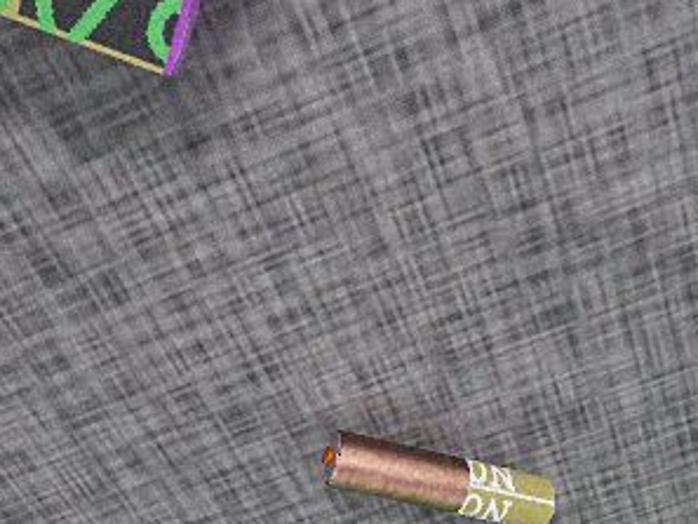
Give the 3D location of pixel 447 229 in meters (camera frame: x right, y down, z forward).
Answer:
(0.017, -0.005, 0.127)

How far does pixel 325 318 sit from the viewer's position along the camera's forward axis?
5.21 inches

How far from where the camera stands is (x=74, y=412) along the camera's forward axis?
0.137m

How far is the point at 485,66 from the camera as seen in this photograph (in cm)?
11.6

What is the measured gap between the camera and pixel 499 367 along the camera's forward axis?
139 mm

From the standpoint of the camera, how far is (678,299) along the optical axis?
0.135 meters

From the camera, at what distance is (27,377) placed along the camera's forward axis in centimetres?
13.3

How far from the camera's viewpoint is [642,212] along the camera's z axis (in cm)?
12.8

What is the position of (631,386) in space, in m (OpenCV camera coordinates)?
(0.054, 0.024, 0.143)

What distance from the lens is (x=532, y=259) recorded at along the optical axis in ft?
0.427
